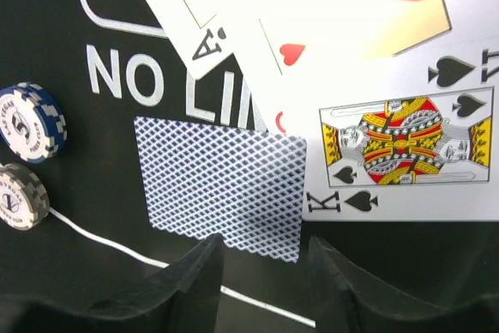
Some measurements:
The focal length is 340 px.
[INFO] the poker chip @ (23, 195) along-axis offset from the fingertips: 4.8 centimeters
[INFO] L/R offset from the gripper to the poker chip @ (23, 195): left 14.4 centimeters
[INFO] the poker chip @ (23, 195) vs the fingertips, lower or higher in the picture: higher
